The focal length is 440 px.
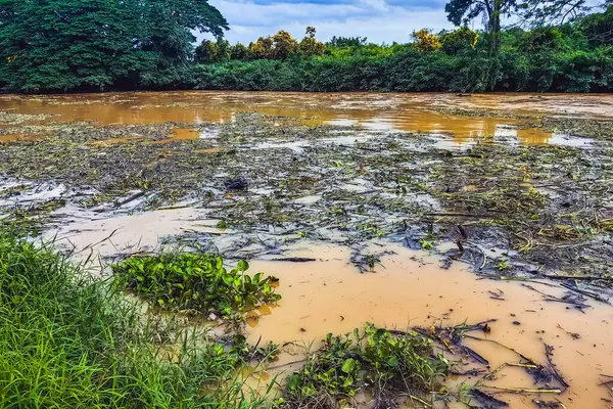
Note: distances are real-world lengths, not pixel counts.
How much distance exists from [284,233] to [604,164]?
4843 millimetres

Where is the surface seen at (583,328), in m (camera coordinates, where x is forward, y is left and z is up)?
(2.38, -1.50, -0.67)

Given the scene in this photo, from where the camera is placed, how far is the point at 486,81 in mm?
19984

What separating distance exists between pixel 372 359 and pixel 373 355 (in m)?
0.02

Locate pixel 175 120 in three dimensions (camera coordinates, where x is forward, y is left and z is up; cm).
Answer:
(1260, 377, 242)

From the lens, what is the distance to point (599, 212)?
403 centimetres

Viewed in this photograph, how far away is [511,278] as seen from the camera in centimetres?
291

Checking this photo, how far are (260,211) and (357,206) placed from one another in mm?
962

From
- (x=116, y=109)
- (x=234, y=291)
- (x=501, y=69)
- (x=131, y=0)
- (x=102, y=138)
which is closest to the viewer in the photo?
(x=234, y=291)

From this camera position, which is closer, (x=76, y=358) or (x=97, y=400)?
(x=97, y=400)

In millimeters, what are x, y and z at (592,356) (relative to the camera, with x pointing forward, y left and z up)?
(2162, -1405, -747)

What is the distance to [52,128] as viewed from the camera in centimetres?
1106

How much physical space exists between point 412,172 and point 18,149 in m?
6.76

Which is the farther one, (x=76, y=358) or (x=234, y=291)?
(x=234, y=291)

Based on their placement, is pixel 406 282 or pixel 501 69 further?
pixel 501 69

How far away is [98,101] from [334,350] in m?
21.7

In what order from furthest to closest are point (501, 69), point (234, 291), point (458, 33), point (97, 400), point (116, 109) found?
point (458, 33) → point (501, 69) → point (116, 109) → point (234, 291) → point (97, 400)

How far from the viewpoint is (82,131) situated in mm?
10266

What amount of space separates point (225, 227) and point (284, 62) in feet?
84.9

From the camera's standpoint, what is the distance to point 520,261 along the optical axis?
3143mm

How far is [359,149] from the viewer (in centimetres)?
736

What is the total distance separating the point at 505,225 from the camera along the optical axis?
12.3 ft

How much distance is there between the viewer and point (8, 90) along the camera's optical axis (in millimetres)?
27125
